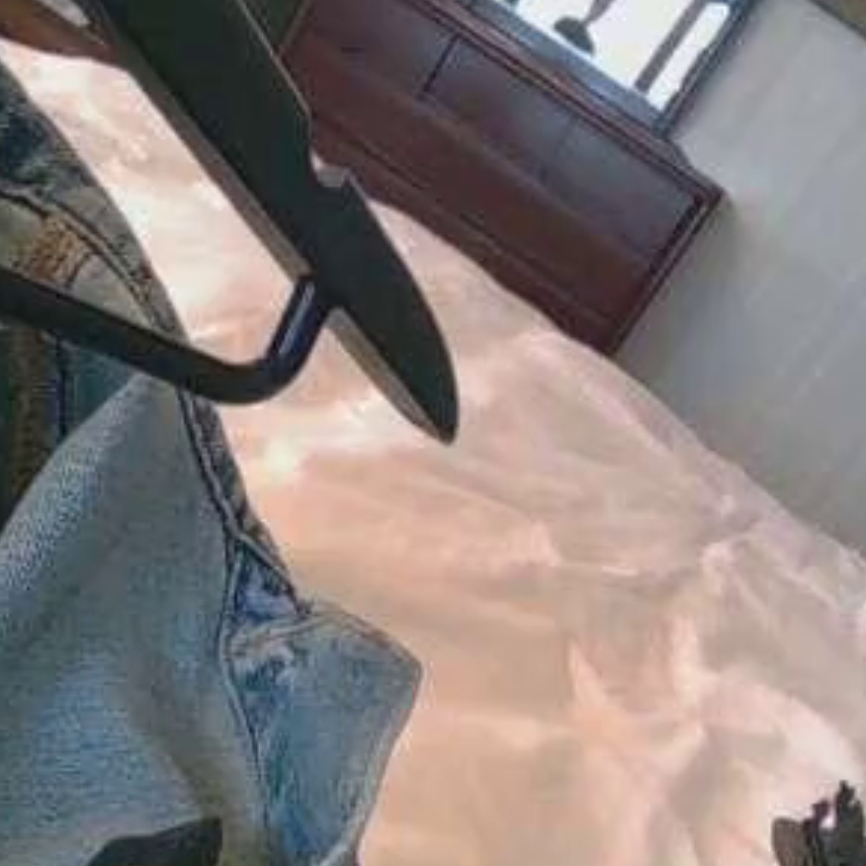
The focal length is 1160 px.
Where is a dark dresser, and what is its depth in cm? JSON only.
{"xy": [567, 197], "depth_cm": 282.1}
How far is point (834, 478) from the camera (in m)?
3.317
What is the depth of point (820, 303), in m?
3.196
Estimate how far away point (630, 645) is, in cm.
73.1
